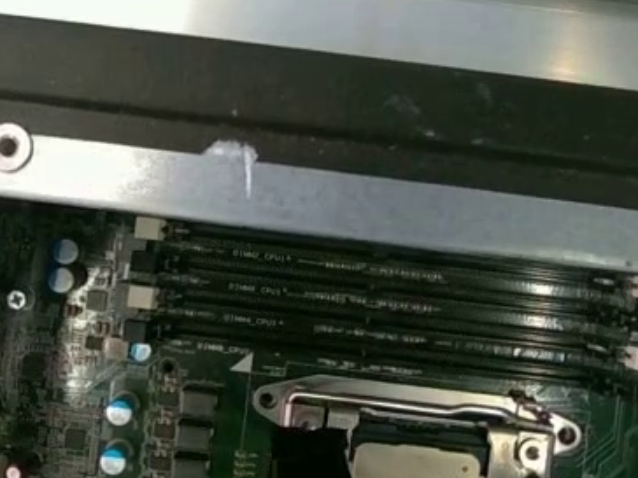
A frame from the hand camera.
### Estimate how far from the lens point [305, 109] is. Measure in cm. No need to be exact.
~7 cm

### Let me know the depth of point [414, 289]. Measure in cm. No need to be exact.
~22 cm

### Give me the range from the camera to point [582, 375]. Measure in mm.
~225 mm

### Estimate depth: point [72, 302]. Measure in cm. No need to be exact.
~22 cm

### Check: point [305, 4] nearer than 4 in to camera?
no

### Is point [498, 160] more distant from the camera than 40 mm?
yes

